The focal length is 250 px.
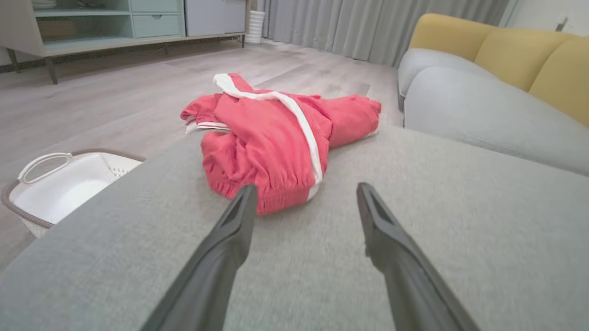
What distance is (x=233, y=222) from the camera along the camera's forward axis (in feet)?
0.275

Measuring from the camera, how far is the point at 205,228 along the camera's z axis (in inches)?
8.11

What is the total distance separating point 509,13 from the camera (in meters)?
2.611

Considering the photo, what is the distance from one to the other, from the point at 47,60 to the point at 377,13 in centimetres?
333.6

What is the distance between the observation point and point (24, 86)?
126.1 centimetres

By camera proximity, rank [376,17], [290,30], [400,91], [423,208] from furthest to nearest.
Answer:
1. [290,30]
2. [376,17]
3. [400,91]
4. [423,208]

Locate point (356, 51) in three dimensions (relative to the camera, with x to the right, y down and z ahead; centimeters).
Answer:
(85.0, -157.0, 348.2)

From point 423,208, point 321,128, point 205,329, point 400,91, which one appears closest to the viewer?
point 205,329

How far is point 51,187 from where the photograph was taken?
1.821 feet

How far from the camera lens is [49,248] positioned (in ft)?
0.608

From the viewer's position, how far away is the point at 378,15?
3218mm

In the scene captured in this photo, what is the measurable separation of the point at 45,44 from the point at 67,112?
54.0 cm

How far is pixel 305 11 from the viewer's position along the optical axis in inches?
137.78

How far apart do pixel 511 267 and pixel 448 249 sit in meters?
0.052

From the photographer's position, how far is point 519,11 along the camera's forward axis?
2386 mm

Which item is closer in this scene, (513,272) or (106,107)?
(513,272)

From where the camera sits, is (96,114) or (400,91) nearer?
(96,114)

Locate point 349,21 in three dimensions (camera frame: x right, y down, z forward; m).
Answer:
(0.738, -1.926, 3.363)

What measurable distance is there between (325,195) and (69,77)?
1839 mm

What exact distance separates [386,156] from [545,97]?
144.2cm

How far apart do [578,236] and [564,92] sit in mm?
1295

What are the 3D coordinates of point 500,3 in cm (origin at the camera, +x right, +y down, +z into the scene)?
(238.2, -188.3, 275.5)

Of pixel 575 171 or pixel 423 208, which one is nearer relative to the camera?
pixel 423 208
